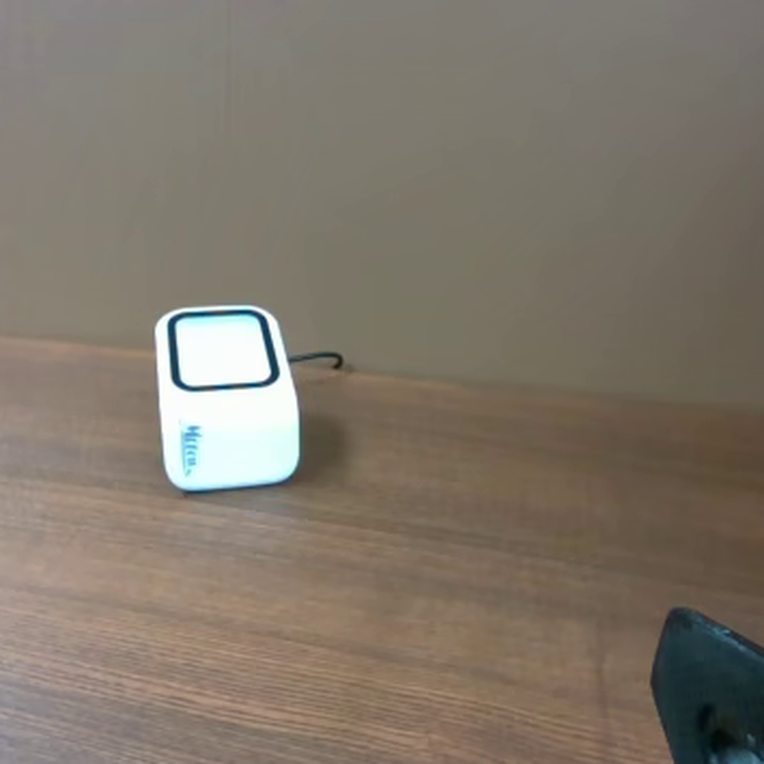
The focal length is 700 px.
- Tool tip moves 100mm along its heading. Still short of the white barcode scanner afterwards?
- Yep
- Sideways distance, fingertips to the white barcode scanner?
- 63mm left
